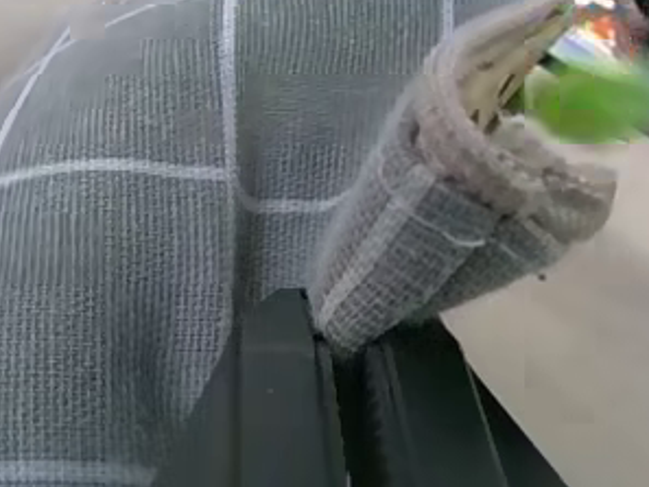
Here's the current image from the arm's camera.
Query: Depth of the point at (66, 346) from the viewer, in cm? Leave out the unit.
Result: 10.2
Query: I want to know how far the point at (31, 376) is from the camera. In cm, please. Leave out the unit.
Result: 9.9
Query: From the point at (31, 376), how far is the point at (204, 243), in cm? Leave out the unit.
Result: 2.8
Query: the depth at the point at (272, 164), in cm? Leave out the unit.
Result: 11.9
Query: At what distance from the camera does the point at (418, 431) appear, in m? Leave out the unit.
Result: 0.066
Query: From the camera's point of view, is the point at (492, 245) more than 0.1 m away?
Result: No
